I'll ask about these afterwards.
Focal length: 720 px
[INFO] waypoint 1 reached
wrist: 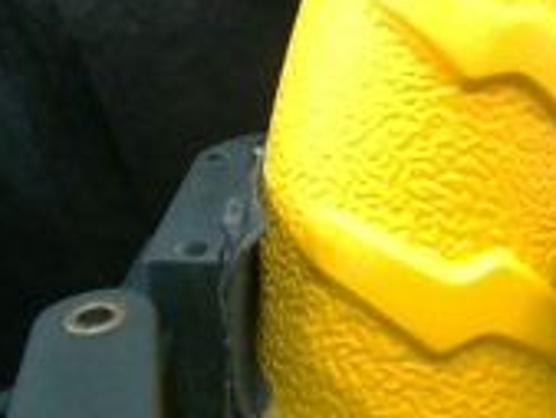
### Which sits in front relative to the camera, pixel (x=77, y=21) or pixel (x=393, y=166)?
Pixel (x=393, y=166)

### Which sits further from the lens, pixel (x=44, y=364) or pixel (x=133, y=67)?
Pixel (x=133, y=67)

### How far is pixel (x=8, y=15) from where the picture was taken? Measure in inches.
~41.9 in

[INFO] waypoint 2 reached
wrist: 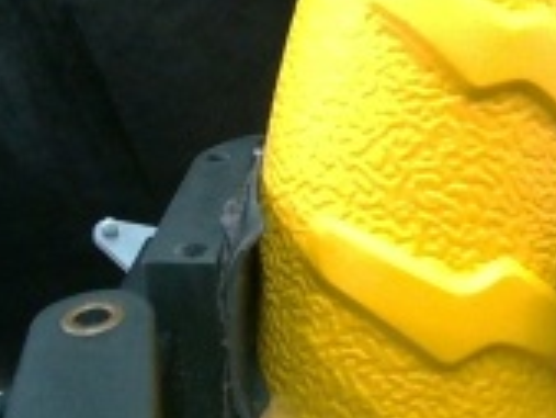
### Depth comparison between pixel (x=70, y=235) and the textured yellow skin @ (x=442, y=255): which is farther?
Pixel (x=70, y=235)

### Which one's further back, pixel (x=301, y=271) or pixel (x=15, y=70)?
Pixel (x=15, y=70)

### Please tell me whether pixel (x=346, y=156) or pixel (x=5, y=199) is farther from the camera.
Pixel (x=5, y=199)

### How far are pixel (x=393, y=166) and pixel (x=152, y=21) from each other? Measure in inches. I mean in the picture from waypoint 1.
~42.1 in

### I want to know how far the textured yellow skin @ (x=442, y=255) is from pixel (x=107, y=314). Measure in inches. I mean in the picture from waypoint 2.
~1.4 in

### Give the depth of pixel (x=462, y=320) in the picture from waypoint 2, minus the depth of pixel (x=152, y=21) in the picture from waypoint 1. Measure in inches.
-39.9 in

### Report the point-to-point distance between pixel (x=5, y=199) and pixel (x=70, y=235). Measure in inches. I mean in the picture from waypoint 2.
~4.7 in

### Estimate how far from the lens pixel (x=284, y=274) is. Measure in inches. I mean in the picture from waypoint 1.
~3.3 in

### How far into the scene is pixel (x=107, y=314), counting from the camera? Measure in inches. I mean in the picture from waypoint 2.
~3.0 in

